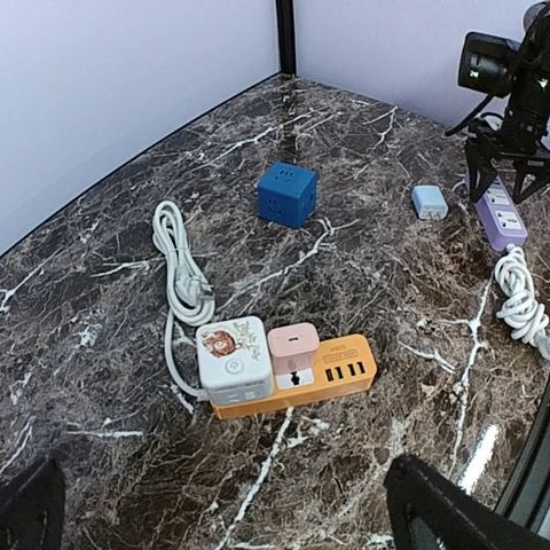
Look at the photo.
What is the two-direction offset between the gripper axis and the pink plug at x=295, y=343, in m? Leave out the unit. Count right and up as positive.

0.059, -0.096

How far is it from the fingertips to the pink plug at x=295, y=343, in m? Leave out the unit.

0.239

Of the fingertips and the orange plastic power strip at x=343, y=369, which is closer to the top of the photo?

the orange plastic power strip at x=343, y=369

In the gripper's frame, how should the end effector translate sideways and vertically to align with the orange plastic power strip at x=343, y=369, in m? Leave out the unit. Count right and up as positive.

0.109, -0.132

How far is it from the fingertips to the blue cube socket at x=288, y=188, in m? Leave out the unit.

0.420

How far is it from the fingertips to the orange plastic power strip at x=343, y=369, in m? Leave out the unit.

0.278

